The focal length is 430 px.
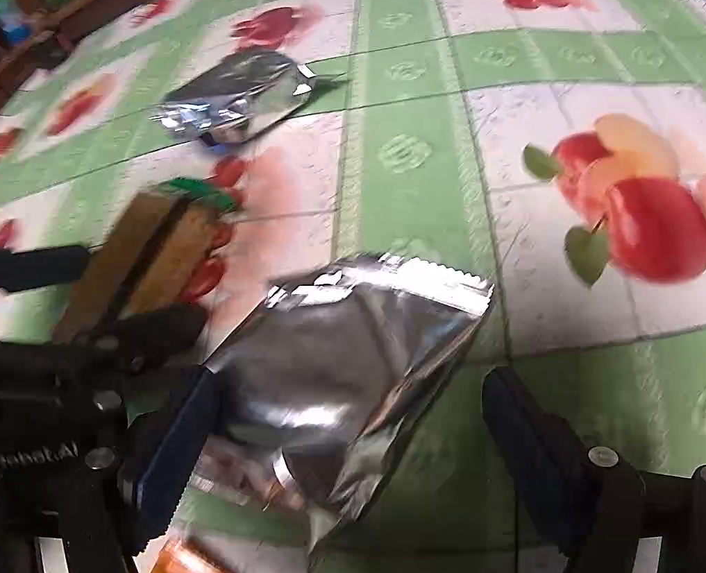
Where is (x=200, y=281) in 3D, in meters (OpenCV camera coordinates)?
(-0.064, -0.001, 0.171)

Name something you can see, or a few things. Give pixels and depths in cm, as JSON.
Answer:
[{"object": "silver foil pouch", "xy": [350, 377], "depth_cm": 10.8}]

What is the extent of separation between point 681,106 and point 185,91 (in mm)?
268

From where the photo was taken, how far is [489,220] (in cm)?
15.3

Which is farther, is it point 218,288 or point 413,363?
point 218,288

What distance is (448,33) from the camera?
8.76 inches

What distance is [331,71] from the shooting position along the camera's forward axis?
22.9 cm

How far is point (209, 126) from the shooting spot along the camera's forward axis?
19.6 centimetres

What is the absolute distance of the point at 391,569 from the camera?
10.4 centimetres

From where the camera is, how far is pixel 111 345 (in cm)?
11.0

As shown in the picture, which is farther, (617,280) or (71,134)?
(71,134)

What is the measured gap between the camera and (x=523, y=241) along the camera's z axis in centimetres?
14.5

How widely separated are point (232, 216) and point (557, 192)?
0.139 metres

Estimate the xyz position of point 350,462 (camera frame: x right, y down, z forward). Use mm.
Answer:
(0, 44, 100)

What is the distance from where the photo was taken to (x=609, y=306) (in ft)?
0.409

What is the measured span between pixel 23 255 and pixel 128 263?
5.6 centimetres

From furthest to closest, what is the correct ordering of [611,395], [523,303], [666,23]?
1. [666,23]
2. [523,303]
3. [611,395]

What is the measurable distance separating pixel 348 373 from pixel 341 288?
25 mm
